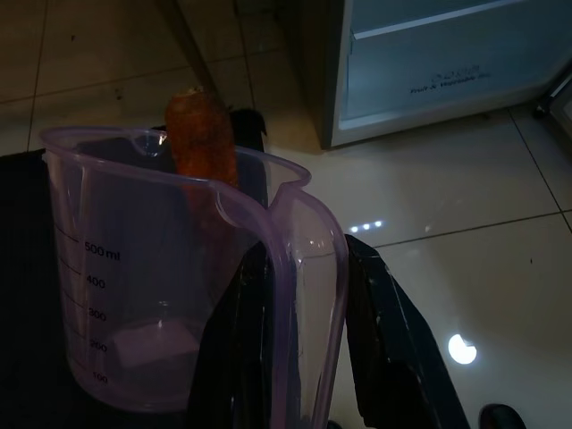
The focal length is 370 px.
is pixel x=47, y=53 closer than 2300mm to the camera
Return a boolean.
true
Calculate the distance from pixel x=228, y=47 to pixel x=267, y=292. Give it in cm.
Roughly 100.2cm.
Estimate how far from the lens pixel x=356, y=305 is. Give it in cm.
I'd say 8.4cm.
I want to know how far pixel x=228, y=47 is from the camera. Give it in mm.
It's roughly 957mm from the lens.
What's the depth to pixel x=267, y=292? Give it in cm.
Pixel x=267, y=292 sits about 7.8cm away.
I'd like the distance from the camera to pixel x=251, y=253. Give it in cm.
It's 8.9cm away.
